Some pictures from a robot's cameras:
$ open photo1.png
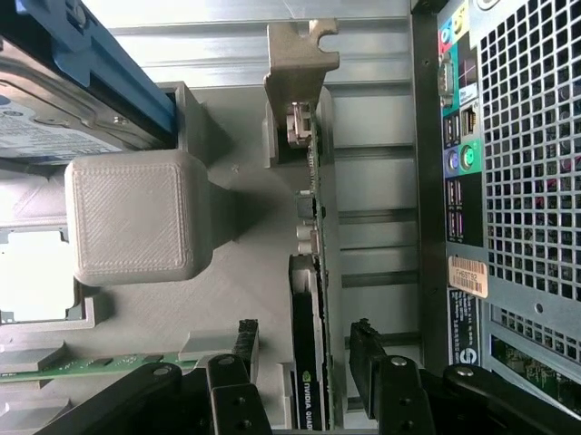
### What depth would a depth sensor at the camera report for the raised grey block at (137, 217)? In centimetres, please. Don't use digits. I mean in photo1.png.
Eight centimetres.

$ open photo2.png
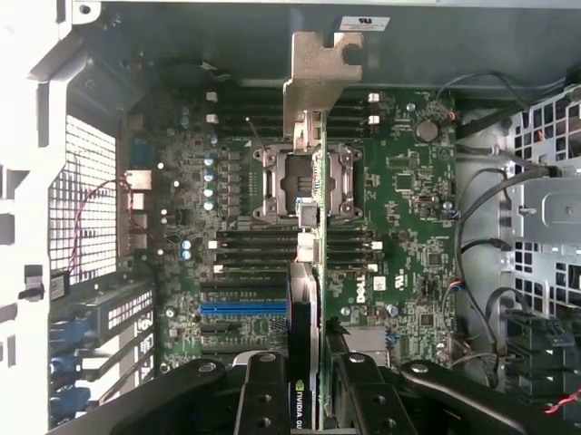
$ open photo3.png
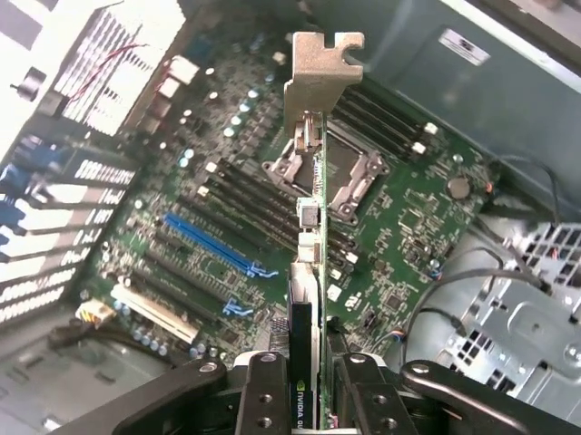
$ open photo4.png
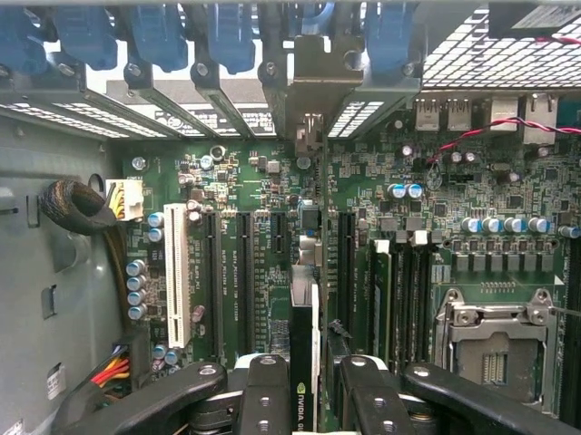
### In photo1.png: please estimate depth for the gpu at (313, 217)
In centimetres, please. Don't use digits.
Fifteen centimetres.

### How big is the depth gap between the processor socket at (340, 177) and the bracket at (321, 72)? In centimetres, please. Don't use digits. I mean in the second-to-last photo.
Twenty-two centimetres.

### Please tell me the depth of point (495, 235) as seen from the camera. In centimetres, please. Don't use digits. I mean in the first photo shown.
Sixteen centimetres.

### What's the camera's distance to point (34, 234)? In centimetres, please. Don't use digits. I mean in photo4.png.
Fifteen centimetres.

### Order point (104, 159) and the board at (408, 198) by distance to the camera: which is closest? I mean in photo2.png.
Point (104, 159).

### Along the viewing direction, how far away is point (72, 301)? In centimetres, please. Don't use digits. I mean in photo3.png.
Thirty-three centimetres.

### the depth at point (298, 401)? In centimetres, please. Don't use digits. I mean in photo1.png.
Fifteen centimetres.

